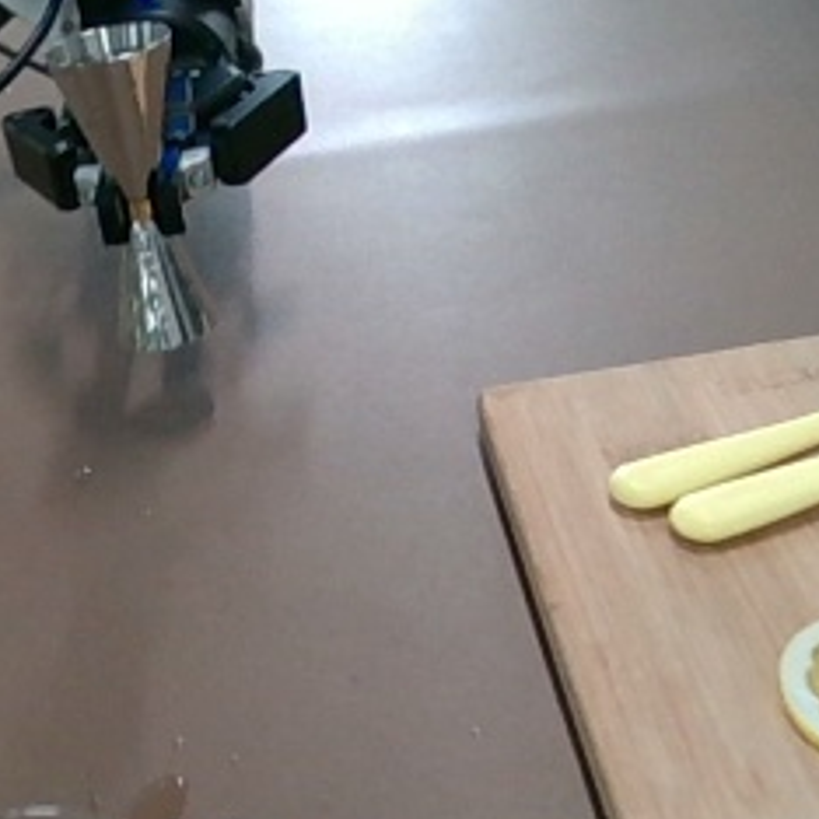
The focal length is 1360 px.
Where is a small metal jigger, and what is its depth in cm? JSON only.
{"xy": [113, 68], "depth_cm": 50.6}
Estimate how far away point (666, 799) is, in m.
0.35
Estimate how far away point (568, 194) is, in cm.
66.9
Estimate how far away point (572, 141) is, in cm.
71.6
